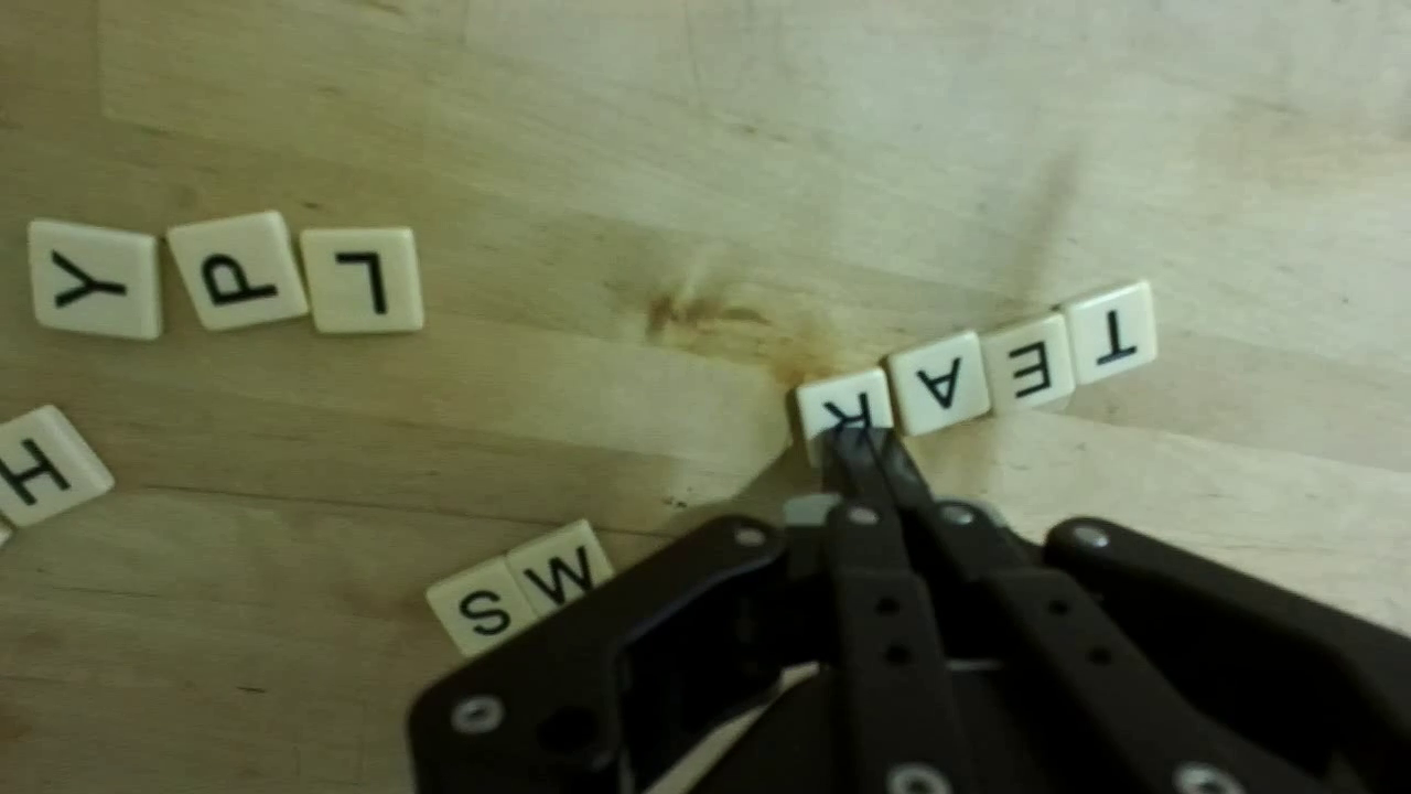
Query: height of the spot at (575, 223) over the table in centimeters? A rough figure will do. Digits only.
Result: 0
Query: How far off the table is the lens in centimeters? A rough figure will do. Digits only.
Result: 16
